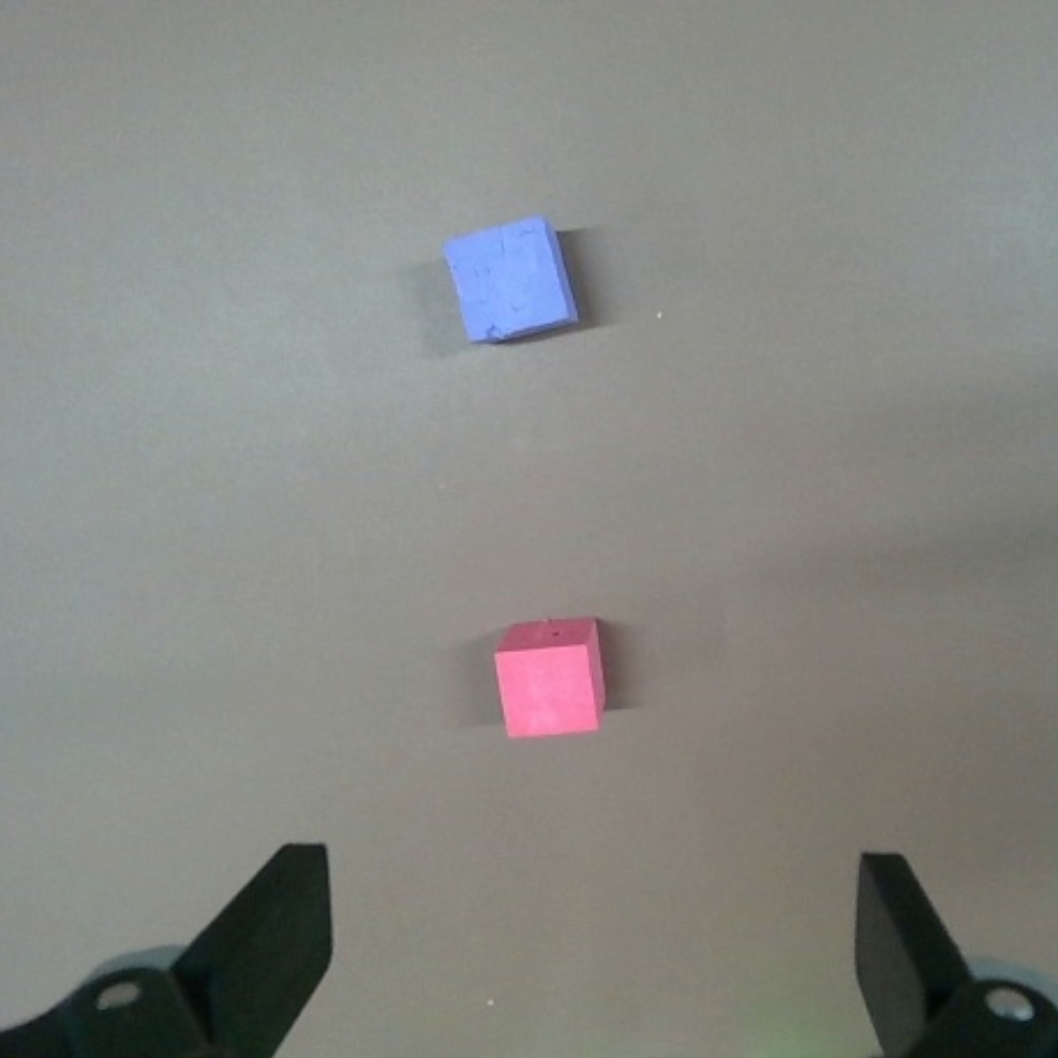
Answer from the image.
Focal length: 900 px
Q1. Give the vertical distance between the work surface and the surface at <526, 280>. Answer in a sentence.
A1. The surface at <526, 280> is 0.057 m above the work surface.

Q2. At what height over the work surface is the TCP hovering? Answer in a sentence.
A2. The fingertips are 0.449 m off the work surface.

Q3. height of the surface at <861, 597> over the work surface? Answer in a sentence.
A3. Relative to the work surface, the height of the surface at <861, 597> is 0.000 m.

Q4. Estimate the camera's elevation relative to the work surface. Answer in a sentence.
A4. The camera is 0.595 m above the work surface.

